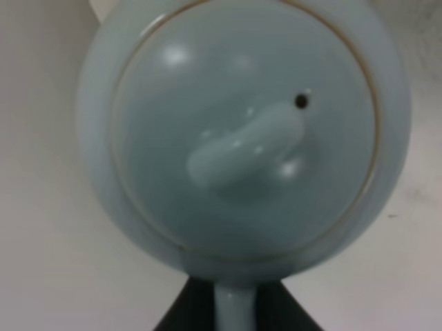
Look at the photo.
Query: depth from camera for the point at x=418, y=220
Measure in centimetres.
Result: 20.9 cm.
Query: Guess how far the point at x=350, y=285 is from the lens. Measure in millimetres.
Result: About 282 mm.
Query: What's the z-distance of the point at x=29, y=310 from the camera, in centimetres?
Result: About 31.2 cm.
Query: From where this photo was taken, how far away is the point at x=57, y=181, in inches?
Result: 11.6 in.
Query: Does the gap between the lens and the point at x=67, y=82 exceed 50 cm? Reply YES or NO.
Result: NO
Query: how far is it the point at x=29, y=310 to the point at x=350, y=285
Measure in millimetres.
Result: approx 232 mm
